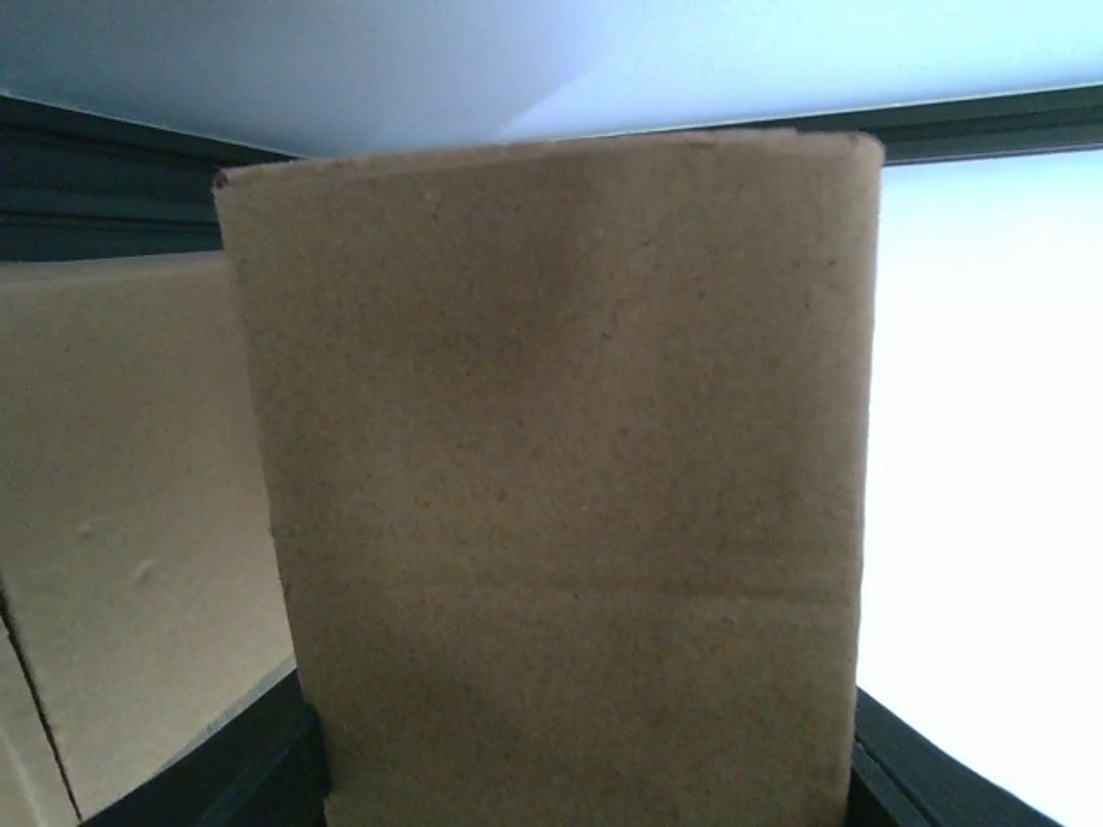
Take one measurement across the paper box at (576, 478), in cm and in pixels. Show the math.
Physical size ≈ 5.4 cm
Edges: (267, 478), (862, 478)
Apparent size = 862 - 267 = 595 px
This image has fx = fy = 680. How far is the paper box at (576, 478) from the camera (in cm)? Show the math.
Distance = focal length * physical size / apparent size = 680 * 5.4 / 595 = 6.2 cm
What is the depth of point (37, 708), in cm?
10.3
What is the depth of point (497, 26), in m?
0.240
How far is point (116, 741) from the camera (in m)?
0.115
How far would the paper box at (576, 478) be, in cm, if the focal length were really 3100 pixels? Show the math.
Distance = focal length * physical size / apparent size = 3100 * 5.4 / 595 = 28.1 cm
